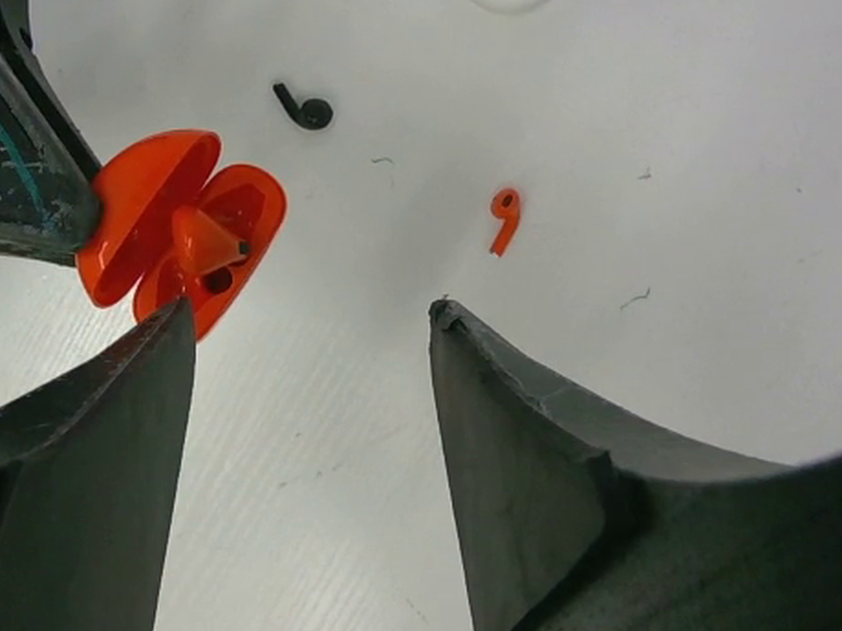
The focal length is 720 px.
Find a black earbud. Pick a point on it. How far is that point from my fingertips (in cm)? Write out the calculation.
Where the fingertips would meet: pixel (311, 313), depth ~ 14.9 cm
Black earbud: pixel (313, 116), depth ~ 34.2 cm
Forward = object depth - fingertip depth = 34.2 - 14.9 = 19.3 cm
Right of the fingertips ~ -0.1 cm
Down from the fingertips ~ -7.3 cm
Total distance = sqrt(forward**2 + right**2 + down**2) = sqrt(19.3**2 + (-0.1)**2 + (-7.3)**2) = 20.6 cm
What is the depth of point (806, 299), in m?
0.33
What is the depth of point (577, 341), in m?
0.33
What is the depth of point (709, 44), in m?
0.34
